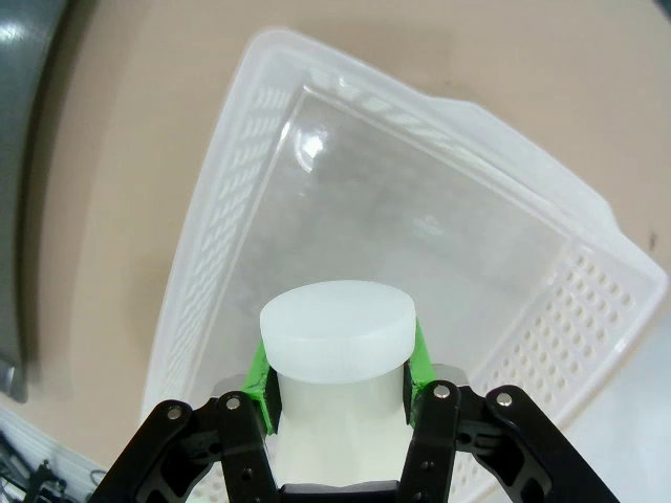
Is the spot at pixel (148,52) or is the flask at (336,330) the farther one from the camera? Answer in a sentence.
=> Of the two, the spot at pixel (148,52) and the flask at (336,330), the farther is the spot at pixel (148,52).
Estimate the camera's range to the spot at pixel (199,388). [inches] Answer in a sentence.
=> The spot at pixel (199,388) has a depth from the camera of 10.2 in.
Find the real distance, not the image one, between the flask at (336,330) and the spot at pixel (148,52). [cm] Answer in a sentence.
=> The actual distance between the flask at (336,330) and the spot at pixel (148,52) is close to 17.4 cm.
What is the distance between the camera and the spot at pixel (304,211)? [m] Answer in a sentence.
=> The spot at pixel (304,211) appears at a camera distance of 0.202 m.
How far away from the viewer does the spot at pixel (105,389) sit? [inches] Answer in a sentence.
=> Looking through the camera, the spot at pixel (105,389) is about 10.5 in away.
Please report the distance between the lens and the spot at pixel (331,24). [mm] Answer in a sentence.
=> Along the camera's viewing axis, the spot at pixel (331,24) is 162 mm out.
